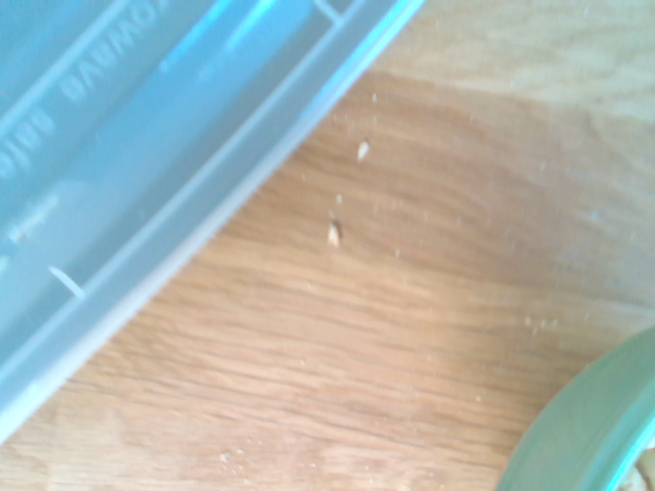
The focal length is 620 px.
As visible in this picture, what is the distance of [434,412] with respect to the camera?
6.52 inches

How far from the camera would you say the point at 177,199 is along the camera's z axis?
110 mm

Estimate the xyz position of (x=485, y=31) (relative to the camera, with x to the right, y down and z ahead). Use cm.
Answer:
(4.1, -5.5, 16.4)

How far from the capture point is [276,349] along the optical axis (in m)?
0.164

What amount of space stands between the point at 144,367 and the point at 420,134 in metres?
0.095

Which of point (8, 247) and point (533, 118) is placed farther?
point (533, 118)

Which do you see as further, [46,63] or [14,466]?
[14,466]

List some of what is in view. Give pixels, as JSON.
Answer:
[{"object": "clear lid", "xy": [154, 143]}]

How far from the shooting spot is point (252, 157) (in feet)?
0.365

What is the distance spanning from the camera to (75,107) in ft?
0.338

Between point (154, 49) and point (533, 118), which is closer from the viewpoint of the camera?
point (154, 49)

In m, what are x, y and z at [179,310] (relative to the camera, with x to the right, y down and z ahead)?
(-0.039, 0.018, 0.163)

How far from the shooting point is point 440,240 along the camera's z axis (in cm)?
16.5

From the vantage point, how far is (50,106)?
0.102 m

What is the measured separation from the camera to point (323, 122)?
0.536 feet

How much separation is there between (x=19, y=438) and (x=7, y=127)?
0.097 m

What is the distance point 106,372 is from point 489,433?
10.2cm

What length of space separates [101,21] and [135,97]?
0.042 ft
